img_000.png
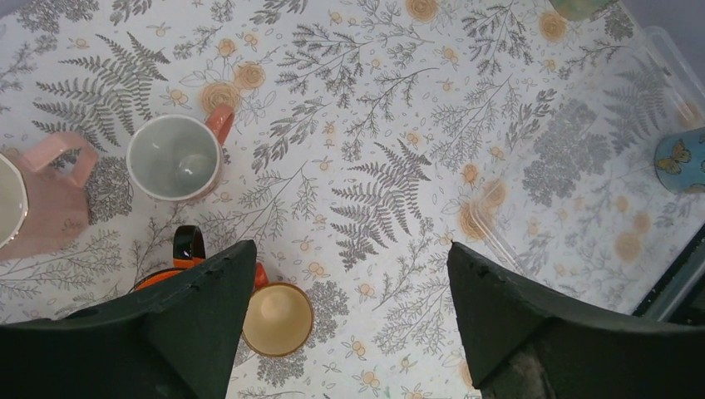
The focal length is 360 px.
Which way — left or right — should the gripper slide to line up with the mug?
left
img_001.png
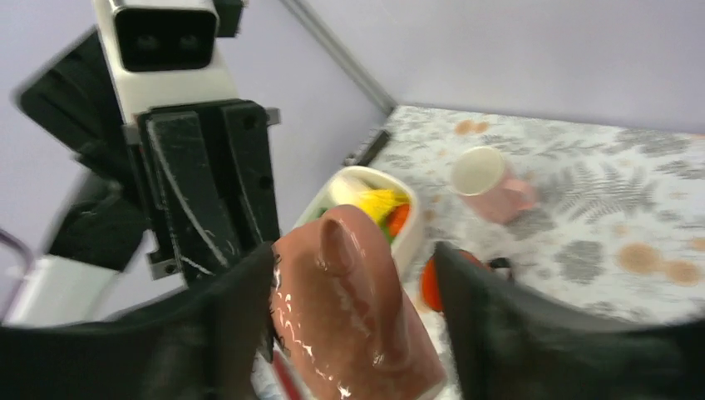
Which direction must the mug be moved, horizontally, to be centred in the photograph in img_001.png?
left
